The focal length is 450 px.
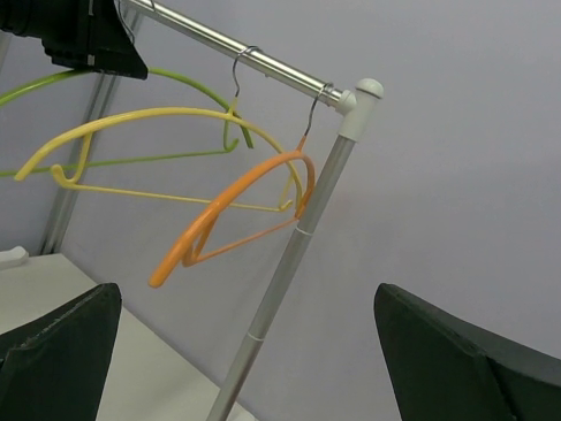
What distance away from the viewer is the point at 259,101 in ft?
2.547

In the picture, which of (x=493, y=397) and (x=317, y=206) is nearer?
(x=493, y=397)

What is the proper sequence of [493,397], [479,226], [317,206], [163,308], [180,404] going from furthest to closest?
[163,308]
[180,404]
[479,226]
[317,206]
[493,397]

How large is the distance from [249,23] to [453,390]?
77.8cm

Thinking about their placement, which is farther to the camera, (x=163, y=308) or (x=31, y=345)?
(x=163, y=308)

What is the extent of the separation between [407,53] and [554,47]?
0.183 metres

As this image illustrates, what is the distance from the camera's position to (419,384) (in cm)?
11.2

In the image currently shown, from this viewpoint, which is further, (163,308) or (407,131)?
(163,308)

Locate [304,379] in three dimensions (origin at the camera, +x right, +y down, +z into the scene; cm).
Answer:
(4.1, 28.7, 75.6)

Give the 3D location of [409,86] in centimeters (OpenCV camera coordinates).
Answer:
(18.7, -18.0, 67.9)

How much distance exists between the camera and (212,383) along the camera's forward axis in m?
0.816

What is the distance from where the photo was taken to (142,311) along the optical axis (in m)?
0.894

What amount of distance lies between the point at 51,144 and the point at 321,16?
499 mm

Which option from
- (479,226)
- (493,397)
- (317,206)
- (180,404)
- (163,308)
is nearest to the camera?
(493,397)

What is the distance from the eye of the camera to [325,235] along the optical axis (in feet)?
2.413

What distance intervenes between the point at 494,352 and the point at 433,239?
0.610 meters

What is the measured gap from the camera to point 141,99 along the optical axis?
2.881 ft

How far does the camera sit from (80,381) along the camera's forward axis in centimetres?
11.0

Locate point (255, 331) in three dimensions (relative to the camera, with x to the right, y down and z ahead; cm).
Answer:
(-3.0, 14.4, 52.7)

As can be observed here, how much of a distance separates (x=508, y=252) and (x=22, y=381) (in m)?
0.659

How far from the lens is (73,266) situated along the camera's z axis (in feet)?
3.123

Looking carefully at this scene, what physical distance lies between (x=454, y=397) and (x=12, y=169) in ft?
3.012

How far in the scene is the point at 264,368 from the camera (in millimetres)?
786
